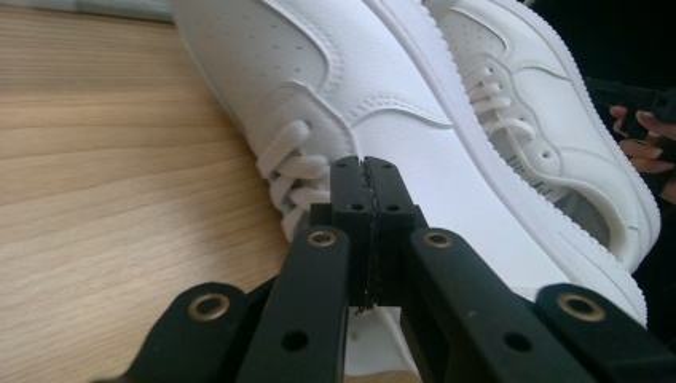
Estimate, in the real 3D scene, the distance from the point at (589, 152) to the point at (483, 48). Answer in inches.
4.2 in

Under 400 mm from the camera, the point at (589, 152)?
yes

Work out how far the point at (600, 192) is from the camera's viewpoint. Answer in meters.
0.233 m

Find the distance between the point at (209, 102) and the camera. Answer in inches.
7.8 in

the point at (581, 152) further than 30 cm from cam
no

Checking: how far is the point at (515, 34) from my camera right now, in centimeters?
26.5 cm

